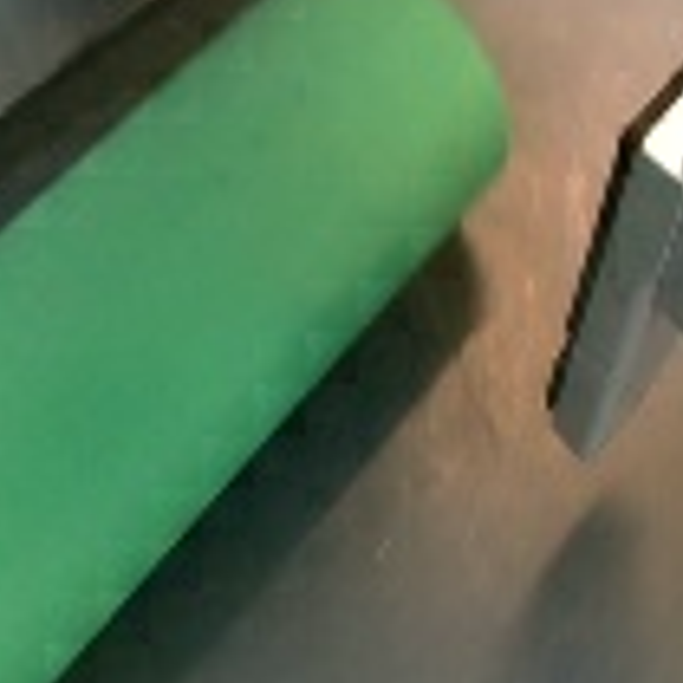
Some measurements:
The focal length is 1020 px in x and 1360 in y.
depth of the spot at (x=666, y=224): Roughly 10.2 cm.
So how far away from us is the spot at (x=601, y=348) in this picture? Roughly 11.7 cm.
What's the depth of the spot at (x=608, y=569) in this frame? Roughly 14.0 cm.
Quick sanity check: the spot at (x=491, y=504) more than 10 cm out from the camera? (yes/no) Yes.
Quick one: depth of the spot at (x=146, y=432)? Roughly 12.1 cm.
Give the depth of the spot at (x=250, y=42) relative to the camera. Roughly 14.6 cm.
